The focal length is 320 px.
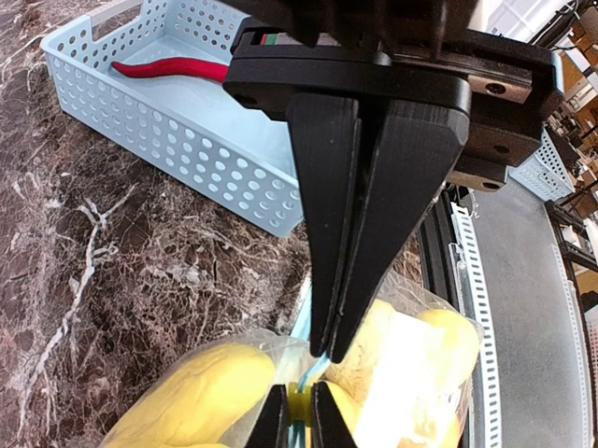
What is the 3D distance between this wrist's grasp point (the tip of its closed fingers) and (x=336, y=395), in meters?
0.120

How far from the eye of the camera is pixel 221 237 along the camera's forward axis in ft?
0.880

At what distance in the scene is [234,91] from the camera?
9.3 cm

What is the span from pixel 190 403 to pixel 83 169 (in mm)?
218

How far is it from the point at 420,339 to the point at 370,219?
17.0cm

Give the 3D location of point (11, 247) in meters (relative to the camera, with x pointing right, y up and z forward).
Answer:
(-0.223, -0.018, 0.187)

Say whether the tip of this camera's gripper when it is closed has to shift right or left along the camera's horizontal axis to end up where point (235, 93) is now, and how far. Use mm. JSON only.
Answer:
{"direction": "left", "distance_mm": 20}

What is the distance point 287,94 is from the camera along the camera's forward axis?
0.283 ft

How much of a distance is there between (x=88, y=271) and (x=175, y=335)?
8.4 cm

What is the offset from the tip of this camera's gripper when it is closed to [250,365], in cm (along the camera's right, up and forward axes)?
(-2.5, -2.5, 7.5)

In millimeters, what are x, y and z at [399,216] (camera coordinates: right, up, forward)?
(27, 2, 76)

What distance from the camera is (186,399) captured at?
147 mm

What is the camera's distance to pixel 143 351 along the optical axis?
0.202m

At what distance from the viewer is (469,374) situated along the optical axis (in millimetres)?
218

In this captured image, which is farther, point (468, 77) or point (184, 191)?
point (184, 191)

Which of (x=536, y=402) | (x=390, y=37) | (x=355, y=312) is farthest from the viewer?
(x=536, y=402)

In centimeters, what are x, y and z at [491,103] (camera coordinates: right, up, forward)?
(5.7, 3.5, 7.4)

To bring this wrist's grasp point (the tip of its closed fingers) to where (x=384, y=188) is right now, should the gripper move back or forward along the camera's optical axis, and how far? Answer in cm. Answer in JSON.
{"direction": "back", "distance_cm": 1.7}

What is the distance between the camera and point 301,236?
30.0 cm

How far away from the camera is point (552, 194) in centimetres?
58.4

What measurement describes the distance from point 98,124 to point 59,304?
0.536 ft

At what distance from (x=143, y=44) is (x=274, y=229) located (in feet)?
0.951

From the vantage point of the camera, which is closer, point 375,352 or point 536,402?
point 375,352

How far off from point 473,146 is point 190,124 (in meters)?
0.180

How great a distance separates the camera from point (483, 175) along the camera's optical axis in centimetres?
10.3

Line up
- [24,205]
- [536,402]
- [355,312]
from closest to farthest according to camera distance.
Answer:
[355,312] → [24,205] → [536,402]

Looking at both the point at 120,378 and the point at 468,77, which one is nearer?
the point at 468,77
